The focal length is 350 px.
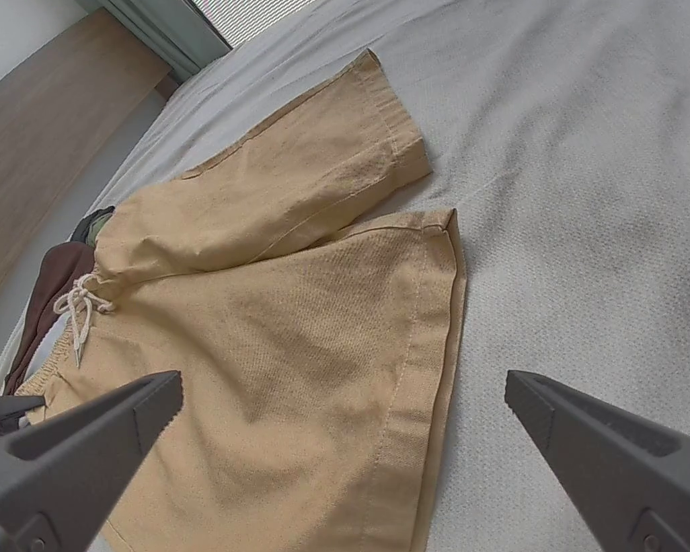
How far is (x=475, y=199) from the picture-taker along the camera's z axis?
18.8 cm

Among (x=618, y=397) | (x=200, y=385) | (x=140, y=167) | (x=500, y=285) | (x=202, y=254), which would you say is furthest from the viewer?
(x=140, y=167)

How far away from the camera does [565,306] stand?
0.137 m

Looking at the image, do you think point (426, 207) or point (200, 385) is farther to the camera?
point (200, 385)

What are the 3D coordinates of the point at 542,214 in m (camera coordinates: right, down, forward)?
(0.100, -0.028, 0.161)

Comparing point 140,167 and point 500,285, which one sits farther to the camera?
point 140,167

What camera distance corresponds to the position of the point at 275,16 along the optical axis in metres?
1.022

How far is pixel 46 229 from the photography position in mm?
807

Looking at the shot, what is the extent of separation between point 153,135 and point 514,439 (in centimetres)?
109.7

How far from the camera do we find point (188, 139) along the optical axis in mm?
604

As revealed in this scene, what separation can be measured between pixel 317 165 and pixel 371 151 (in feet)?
0.284

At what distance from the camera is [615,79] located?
0.539 feet

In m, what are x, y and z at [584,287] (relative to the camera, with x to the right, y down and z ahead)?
(0.103, 0.009, 0.135)

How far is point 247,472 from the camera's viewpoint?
0.189 meters

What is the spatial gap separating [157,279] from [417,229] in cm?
25.2

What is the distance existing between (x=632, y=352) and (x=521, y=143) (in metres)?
0.133

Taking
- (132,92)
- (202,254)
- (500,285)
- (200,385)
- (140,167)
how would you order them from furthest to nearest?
(132,92), (140,167), (202,254), (200,385), (500,285)

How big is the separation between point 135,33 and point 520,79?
1450 mm

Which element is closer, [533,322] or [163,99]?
[533,322]

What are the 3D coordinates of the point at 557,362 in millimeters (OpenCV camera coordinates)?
(85, 38, 130)

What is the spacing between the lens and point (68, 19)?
2.808 ft

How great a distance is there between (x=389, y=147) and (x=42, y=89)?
4.018 ft

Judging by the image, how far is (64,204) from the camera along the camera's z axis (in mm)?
852
